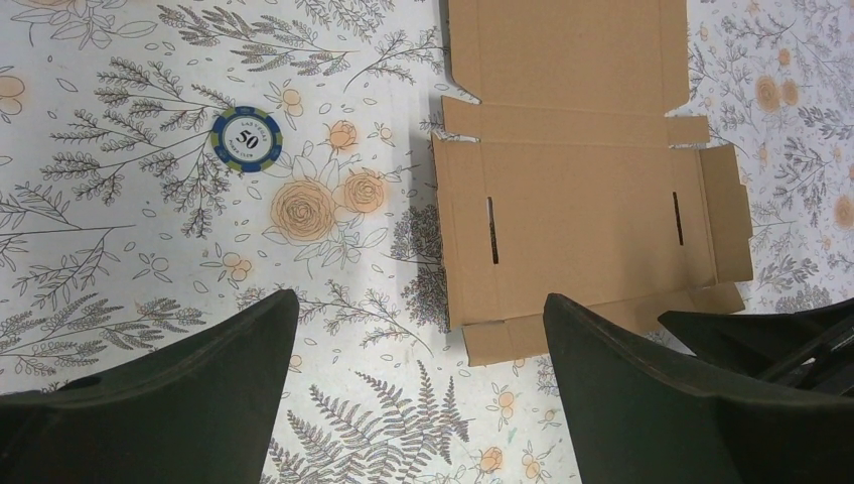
Would the box seen at (591, 214) have to move leftward in the picture to reach its centre?
Answer:
yes
If this photo were printed on thin paper, held up to a light and viewed from the back, on which side would the box seen at (591, 214) be: right or left?
Answer:
left
